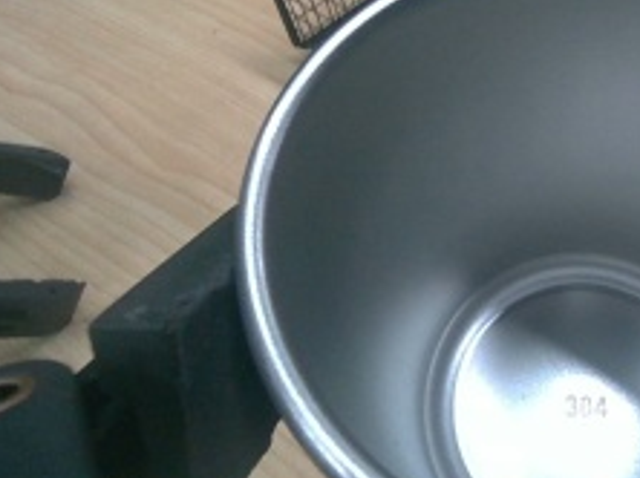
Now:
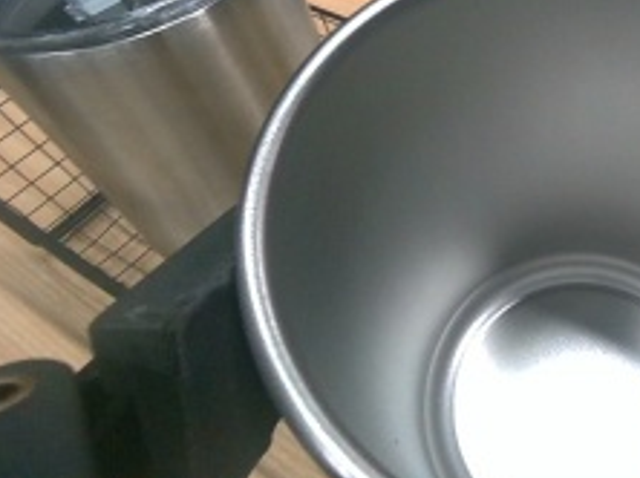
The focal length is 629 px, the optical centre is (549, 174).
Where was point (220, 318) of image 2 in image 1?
on the gripper
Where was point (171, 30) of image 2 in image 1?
out of view
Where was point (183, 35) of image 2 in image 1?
out of view
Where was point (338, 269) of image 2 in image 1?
on the gripper
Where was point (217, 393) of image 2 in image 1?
on the gripper
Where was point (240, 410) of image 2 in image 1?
on the gripper
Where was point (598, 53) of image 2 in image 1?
moved
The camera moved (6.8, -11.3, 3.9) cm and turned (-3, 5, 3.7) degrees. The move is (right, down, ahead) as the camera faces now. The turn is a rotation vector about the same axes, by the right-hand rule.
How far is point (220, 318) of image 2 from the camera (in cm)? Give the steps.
In image 1: it moves with the camera, so can't triangulate
Depth by eye ≈ 6.4 cm
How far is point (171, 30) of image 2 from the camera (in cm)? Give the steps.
In image 1: out of view, so can't triangulate
Depth by eye ≈ 15.7 cm
